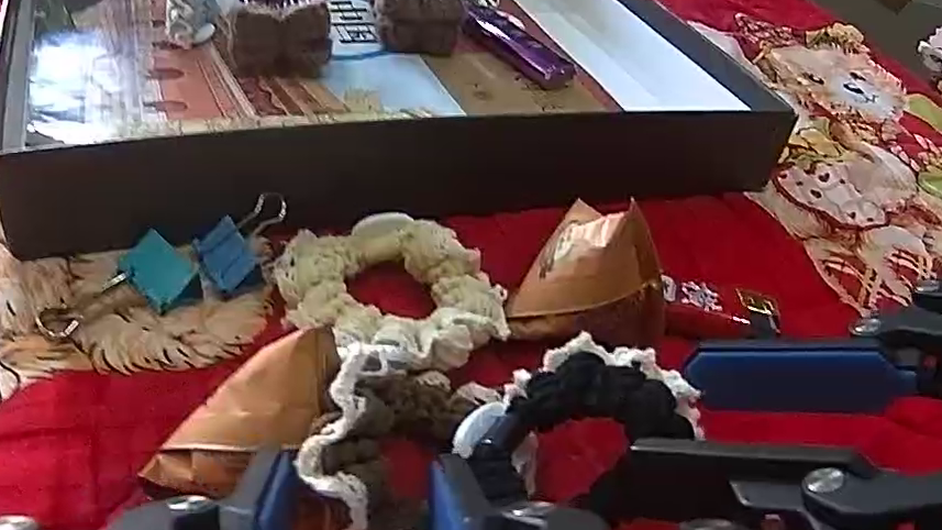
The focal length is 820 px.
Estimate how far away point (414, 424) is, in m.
0.16
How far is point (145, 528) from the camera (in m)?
0.10
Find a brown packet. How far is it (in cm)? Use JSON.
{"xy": [591, 279], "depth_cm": 22.4}
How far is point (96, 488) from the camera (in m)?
0.19
